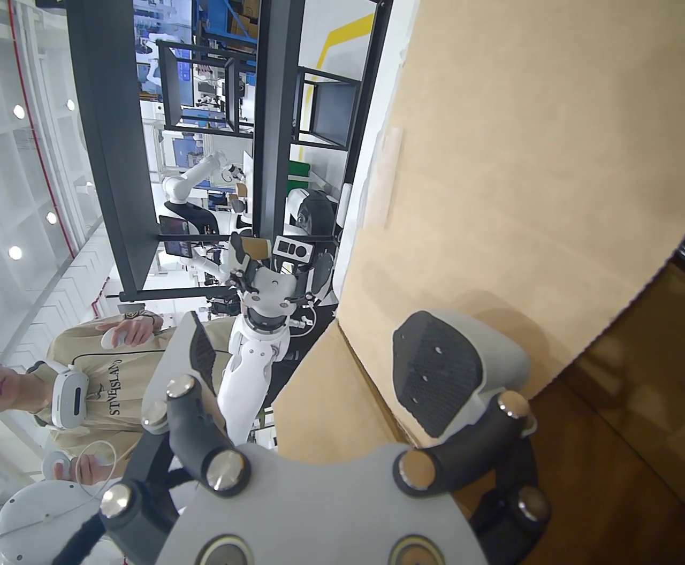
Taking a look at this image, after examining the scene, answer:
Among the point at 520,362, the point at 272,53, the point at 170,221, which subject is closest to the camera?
the point at 520,362

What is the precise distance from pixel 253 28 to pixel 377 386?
2938mm

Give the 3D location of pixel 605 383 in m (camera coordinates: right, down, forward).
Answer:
(0.181, 0.068, 0.162)

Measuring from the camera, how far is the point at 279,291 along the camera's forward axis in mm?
338

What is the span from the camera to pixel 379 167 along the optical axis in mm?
123

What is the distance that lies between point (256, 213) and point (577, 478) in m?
0.826

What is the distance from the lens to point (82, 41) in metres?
0.332

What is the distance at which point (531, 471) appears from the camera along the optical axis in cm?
6.7

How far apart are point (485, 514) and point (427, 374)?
0.037 metres

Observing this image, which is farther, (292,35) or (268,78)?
(268,78)

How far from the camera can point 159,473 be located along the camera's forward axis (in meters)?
0.067

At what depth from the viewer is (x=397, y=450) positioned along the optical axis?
61mm

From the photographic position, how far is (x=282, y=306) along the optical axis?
13.80 inches

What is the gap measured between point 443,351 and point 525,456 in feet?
0.115

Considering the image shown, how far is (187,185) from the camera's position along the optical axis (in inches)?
51.91

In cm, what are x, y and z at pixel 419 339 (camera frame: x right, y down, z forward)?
(2.8, 2.0, 9.0)

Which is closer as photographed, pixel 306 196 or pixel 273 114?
pixel 273 114

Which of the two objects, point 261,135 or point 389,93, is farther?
point 261,135

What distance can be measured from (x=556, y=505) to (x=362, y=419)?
0.348 ft

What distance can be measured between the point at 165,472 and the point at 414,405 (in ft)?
0.256

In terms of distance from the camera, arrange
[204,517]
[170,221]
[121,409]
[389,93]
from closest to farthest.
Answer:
[204,517]
[389,93]
[121,409]
[170,221]

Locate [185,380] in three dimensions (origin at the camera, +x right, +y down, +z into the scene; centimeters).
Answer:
(-4.6, 3.0, 7.7)

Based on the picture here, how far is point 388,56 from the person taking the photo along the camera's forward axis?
35.2cm
